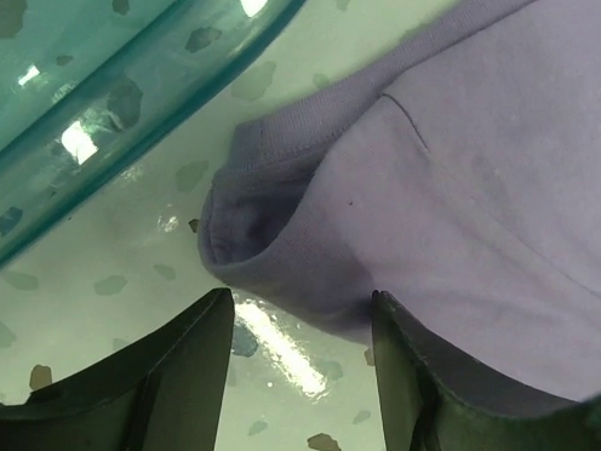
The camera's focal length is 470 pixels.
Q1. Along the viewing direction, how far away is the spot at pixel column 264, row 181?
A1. 0.158 m.

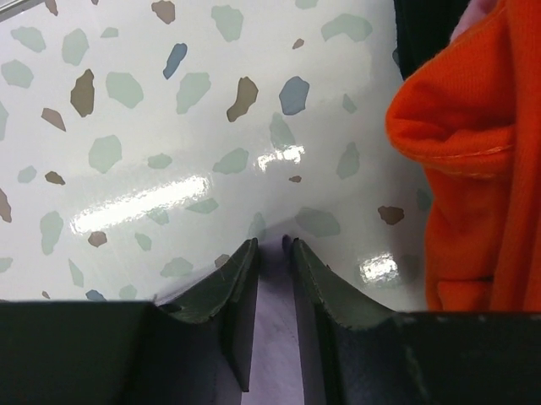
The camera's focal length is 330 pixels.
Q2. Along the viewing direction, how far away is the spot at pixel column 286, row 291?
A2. 0.158 m.

